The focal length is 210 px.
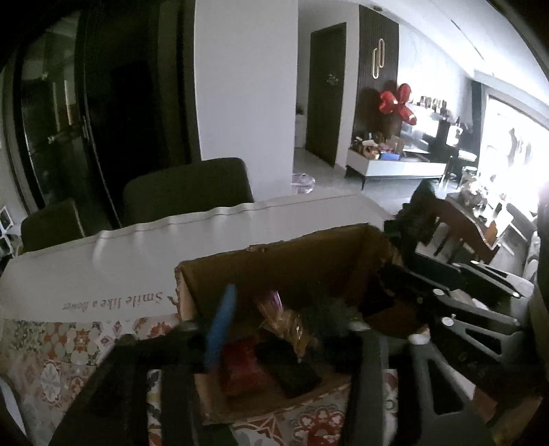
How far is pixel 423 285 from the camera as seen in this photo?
3.90 inches

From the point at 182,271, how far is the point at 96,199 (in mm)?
1516

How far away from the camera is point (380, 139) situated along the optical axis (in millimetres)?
2139

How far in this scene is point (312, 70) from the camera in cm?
249.9

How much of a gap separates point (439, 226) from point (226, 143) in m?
1.147

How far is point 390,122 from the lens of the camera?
6.645ft

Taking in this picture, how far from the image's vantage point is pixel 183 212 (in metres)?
0.534

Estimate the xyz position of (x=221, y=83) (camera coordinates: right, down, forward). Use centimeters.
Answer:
(-27.5, -81.3, 90.8)

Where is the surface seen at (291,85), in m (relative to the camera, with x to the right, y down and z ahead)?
(0.113, -0.881, 1.036)

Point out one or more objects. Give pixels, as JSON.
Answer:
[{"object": "purple-twisted gold candy", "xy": [285, 319]}, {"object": "patterned tablecloth", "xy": [51, 357]}]

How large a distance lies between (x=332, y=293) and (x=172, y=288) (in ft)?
0.903

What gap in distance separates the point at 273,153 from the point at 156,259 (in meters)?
1.091

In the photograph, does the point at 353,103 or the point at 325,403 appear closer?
the point at 325,403

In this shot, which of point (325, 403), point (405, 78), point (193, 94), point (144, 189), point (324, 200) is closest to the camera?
point (325, 403)

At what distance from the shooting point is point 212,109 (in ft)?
3.250

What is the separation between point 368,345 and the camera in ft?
0.207

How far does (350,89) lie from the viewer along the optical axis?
191.6cm

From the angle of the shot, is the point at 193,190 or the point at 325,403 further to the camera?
the point at 193,190
